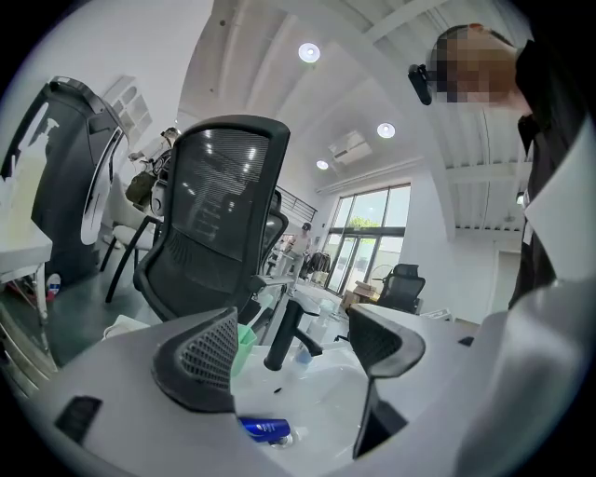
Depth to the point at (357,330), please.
0.092 metres.
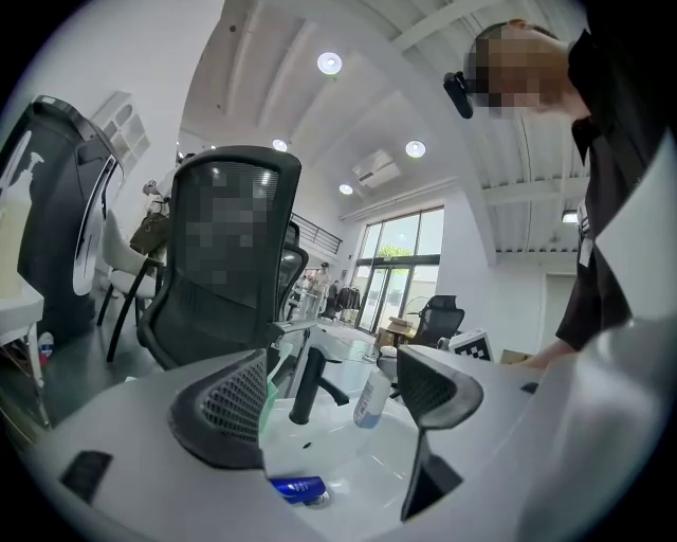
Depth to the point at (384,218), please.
5.785 metres.
